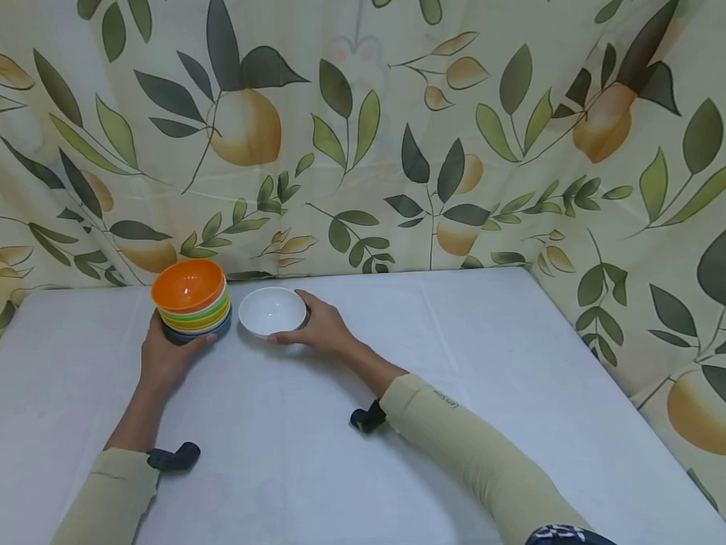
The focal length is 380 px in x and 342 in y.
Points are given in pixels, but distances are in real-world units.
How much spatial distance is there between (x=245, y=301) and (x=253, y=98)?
1.116 feet

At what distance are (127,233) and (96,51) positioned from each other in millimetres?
294

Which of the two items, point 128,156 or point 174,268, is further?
point 174,268

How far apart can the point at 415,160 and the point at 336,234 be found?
0.188m

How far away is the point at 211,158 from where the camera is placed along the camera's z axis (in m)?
0.505

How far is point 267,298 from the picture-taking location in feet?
2.101

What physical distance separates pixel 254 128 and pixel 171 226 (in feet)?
0.710

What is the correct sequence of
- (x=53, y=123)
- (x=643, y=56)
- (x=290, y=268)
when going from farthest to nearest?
(x=290, y=268)
(x=643, y=56)
(x=53, y=123)

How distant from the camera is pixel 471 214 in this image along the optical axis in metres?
0.709

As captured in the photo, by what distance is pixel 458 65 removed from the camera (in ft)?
1.704

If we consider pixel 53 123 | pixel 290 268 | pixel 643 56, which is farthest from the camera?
pixel 290 268

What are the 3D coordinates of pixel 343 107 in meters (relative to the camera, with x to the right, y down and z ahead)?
(-0.027, -0.242, 0.508)

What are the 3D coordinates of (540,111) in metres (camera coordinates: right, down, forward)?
(0.239, -0.244, 0.569)

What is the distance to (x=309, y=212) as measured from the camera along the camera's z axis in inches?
24.79

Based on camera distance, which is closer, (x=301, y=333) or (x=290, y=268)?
(x=301, y=333)

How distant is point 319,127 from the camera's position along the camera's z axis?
524 millimetres

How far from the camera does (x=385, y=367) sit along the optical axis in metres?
0.533

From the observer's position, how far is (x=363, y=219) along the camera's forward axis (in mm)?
672

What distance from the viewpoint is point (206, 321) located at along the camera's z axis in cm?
56.9

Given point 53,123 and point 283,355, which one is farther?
point 283,355

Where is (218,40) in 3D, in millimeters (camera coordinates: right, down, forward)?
(-160, -286, 406)

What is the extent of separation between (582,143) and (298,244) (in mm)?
483

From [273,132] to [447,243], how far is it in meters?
0.409
